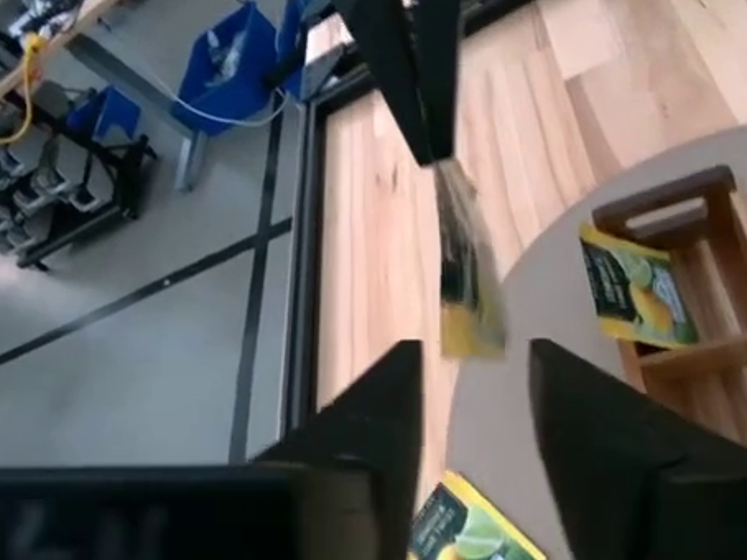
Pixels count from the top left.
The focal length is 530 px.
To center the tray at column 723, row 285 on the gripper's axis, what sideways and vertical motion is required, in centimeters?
You'd move 15.0 cm right and 5.0 cm down.
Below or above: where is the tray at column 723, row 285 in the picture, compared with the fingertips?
In the picture, the tray at column 723, row 285 is above the fingertips.
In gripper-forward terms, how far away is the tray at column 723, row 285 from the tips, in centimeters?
Roughly 17.5 cm ahead of the tips.
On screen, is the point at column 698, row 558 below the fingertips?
Yes.
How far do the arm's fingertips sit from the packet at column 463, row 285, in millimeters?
approx 18 mm
